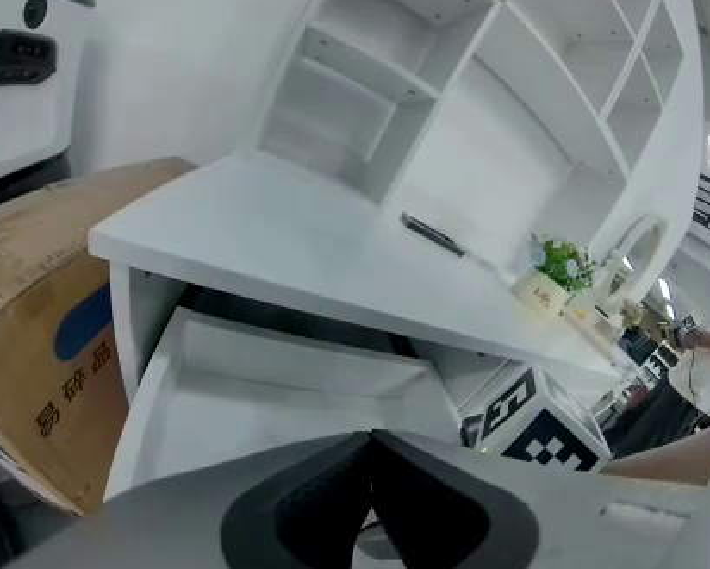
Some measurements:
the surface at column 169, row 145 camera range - 55 centimetres
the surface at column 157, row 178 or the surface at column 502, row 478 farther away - the surface at column 157, row 178
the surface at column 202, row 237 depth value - 15 centimetres
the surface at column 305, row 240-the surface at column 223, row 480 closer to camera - the surface at column 223, row 480
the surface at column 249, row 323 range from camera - 38 centimetres
